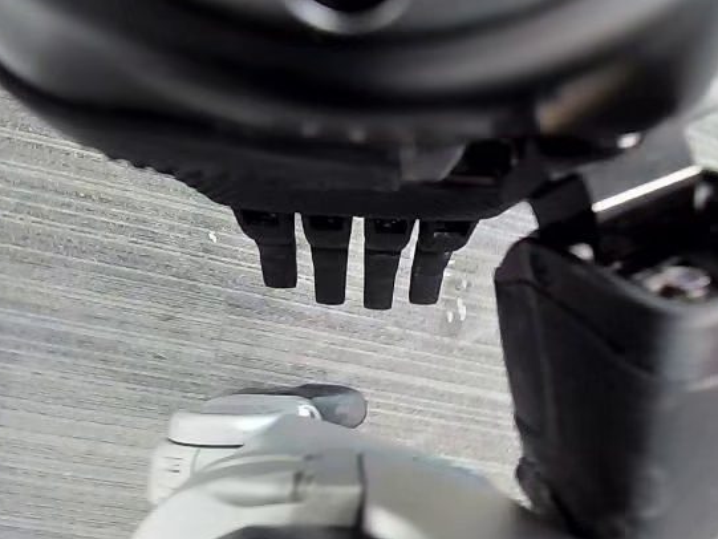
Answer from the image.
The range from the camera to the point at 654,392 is 0.061 metres.
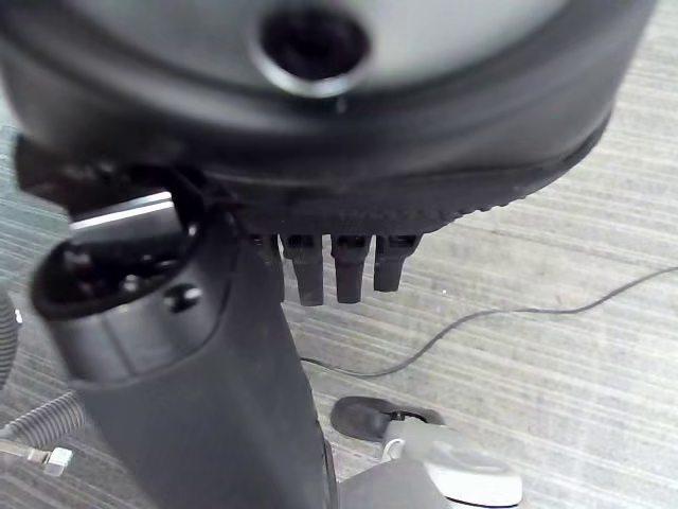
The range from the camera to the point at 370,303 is 0.599 metres.
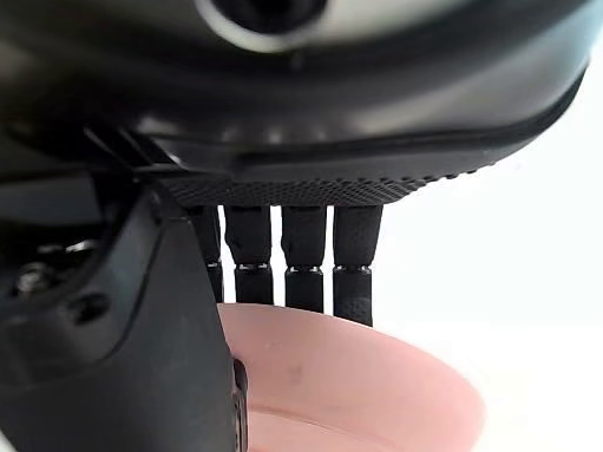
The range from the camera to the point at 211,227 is 0.121 metres.
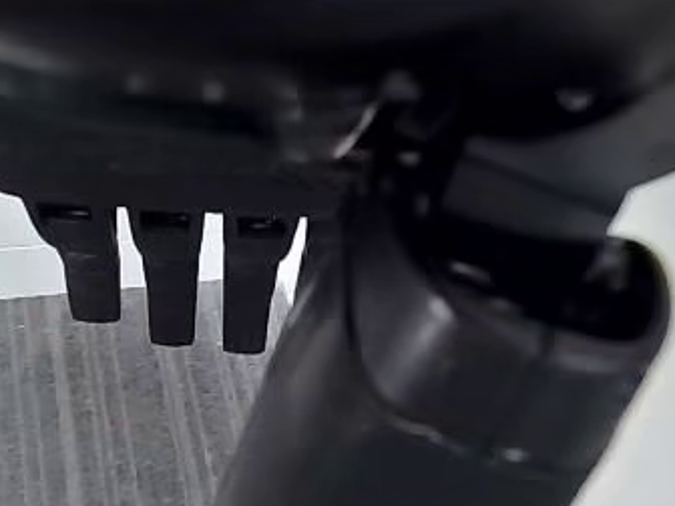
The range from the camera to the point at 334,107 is 0.058 metres.
